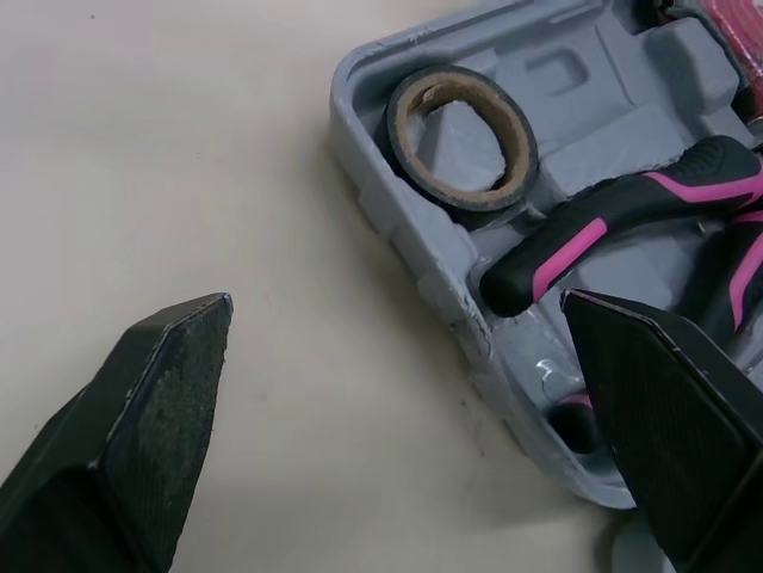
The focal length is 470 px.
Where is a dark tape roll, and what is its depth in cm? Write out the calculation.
Position in the image: (465, 195)
Opposite edges: (404, 81), (520, 198)
Size in pixels = √((520 - 404)² + (198 - 81)²) = 165 px
Actual size ≈ 4.2 cm
Distance = focal length × actual size / size in pixels = 470 × 4.2 / 165 = 12.0 cm
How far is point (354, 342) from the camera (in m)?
0.114
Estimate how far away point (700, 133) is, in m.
0.150
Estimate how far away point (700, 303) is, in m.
0.129
